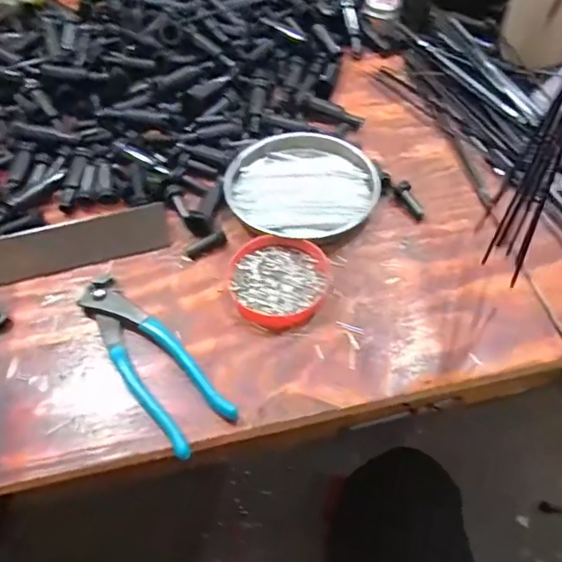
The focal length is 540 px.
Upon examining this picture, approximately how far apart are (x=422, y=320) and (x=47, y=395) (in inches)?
11.28

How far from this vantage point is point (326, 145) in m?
0.523

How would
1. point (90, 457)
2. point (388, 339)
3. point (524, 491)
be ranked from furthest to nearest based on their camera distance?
1. point (524, 491)
2. point (388, 339)
3. point (90, 457)

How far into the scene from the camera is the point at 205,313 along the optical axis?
1.405ft

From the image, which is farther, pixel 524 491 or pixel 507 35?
pixel 524 491

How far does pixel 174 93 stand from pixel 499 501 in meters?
0.999

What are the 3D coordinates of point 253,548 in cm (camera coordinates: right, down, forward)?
(-5.5, 52.8, 105.8)

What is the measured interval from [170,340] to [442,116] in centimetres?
36.8

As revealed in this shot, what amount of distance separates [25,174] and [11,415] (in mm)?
244

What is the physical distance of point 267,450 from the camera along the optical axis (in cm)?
112.0

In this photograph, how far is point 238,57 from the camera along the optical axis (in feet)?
1.942

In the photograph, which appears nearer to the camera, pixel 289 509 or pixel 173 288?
pixel 173 288

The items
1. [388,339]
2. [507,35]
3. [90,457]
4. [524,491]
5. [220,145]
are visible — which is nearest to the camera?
[90,457]

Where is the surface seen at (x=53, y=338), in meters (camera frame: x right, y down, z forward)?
(-0.179, 0.046, 0.421)

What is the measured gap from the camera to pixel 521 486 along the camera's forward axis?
1.069 m

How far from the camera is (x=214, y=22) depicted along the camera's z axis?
23.84 inches

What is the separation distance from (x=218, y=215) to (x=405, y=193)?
0.170 metres

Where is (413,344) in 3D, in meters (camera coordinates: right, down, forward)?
(0.099, 0.048, 0.403)

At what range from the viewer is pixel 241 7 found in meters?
0.669

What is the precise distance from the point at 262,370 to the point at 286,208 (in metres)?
0.163

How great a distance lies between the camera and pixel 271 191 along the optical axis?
0.498m

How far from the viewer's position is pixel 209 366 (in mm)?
392
